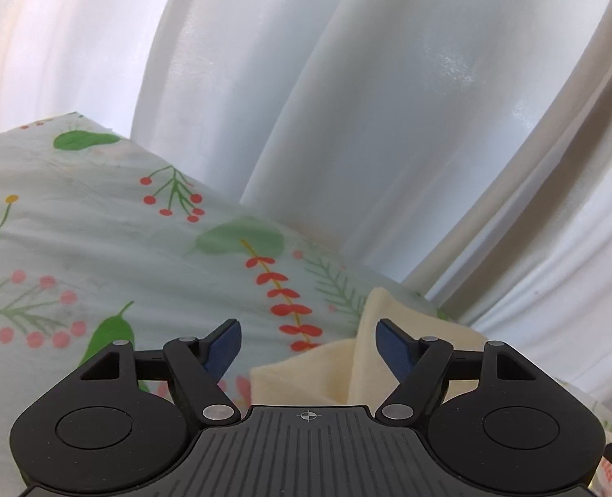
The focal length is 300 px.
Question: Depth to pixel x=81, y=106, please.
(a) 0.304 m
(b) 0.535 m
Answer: a

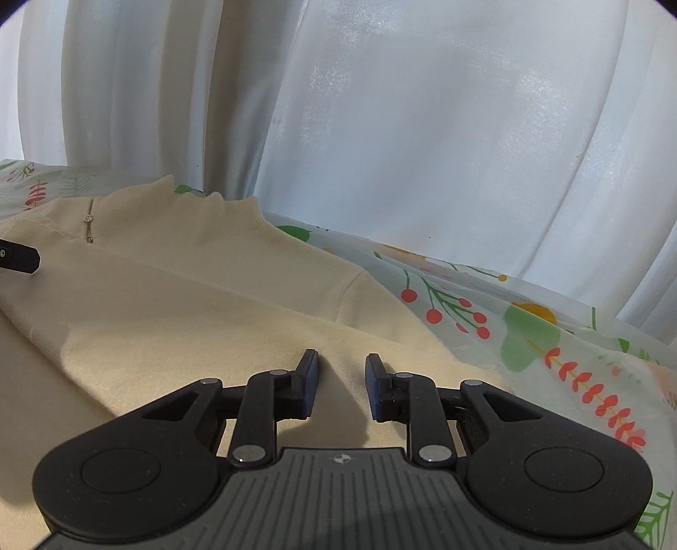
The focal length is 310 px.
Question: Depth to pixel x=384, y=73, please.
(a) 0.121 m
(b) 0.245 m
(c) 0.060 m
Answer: b

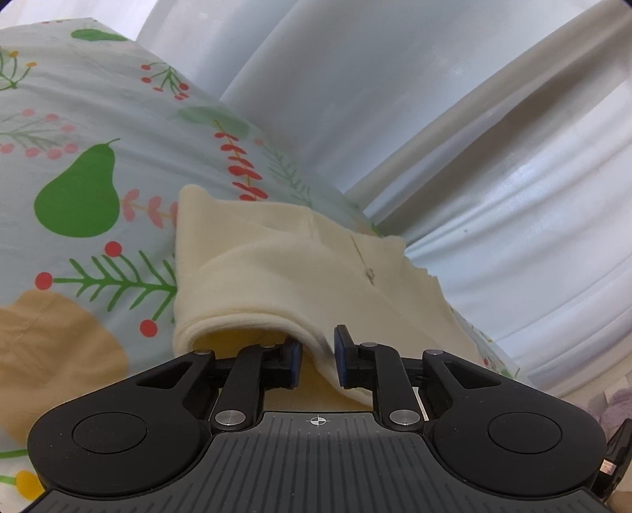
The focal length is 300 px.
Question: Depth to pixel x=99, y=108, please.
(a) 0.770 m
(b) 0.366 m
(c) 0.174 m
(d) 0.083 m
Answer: c

